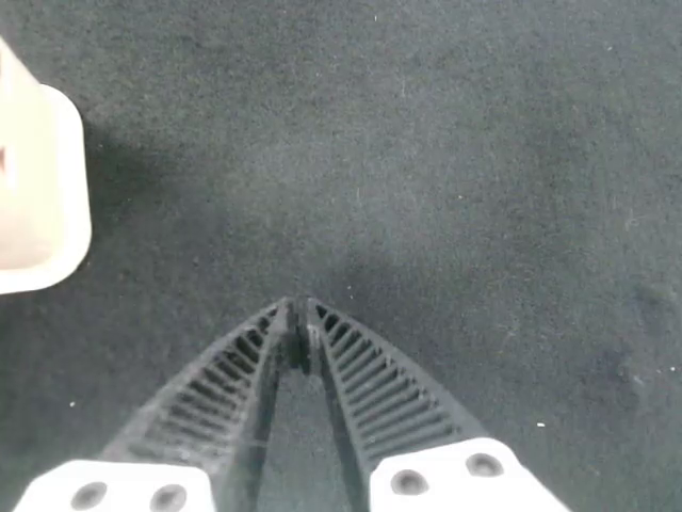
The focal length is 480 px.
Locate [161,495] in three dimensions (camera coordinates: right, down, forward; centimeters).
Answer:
(-2.7, 3.8, 7.5)

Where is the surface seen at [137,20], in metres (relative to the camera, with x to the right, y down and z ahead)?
(-0.074, -0.086, 0.182)

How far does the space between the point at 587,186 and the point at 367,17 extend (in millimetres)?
108

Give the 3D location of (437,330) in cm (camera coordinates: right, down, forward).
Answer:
(3.6, 2.8, 17.0)

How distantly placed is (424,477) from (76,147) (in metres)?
0.155

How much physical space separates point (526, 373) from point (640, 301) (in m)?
0.053

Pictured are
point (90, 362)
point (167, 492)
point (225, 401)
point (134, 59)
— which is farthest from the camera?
point (134, 59)

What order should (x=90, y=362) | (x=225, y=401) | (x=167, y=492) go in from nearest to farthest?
(x=167, y=492)
(x=225, y=401)
(x=90, y=362)

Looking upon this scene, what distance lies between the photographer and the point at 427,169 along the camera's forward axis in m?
0.181

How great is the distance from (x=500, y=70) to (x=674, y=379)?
13.2 centimetres

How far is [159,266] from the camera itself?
0.541ft

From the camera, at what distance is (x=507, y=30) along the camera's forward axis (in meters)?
0.196

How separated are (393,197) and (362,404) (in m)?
0.096

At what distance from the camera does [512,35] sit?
196mm

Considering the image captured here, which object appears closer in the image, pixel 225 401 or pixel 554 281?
pixel 225 401

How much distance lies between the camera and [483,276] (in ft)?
0.575

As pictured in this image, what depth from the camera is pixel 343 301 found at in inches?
6.63

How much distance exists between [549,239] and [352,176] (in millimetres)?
77

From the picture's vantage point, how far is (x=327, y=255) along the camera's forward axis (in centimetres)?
17.1

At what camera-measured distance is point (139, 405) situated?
155mm

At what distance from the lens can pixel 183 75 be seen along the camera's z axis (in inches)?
7.08

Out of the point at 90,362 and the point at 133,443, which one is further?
the point at 90,362
